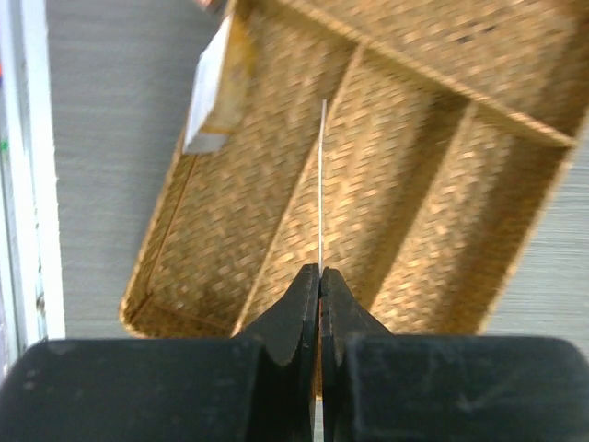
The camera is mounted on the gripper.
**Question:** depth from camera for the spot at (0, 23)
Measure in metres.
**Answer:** 0.31

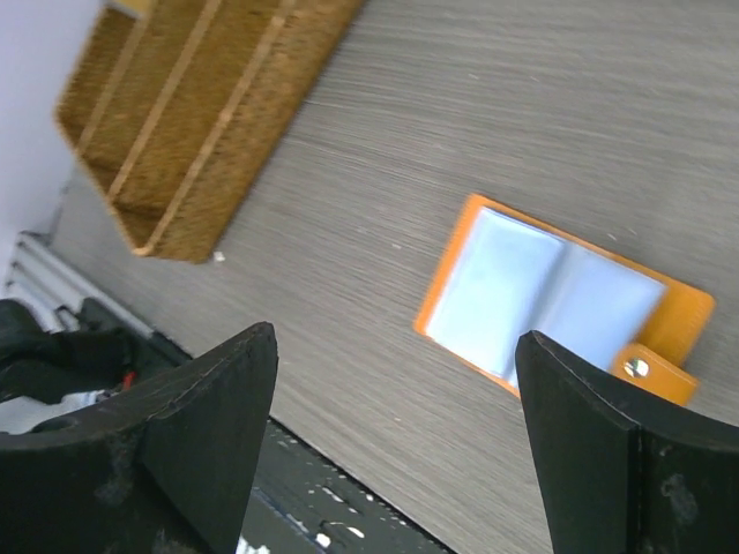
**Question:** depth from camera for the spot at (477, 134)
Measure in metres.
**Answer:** 0.34

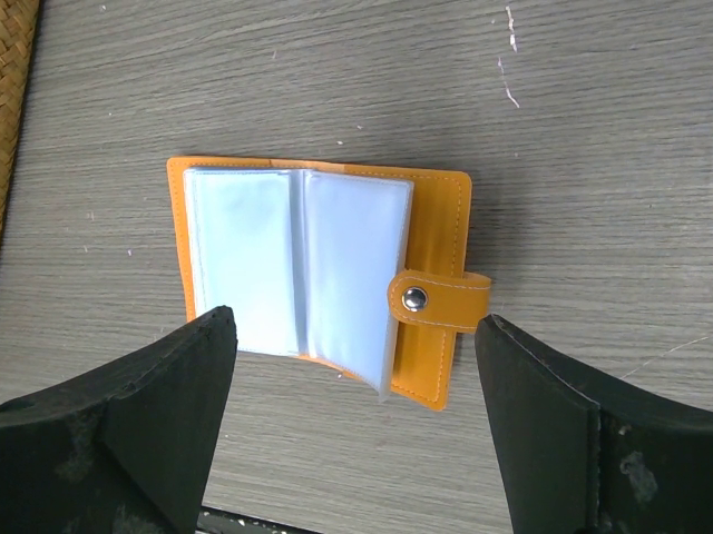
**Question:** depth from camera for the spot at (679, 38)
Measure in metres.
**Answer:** 0.17

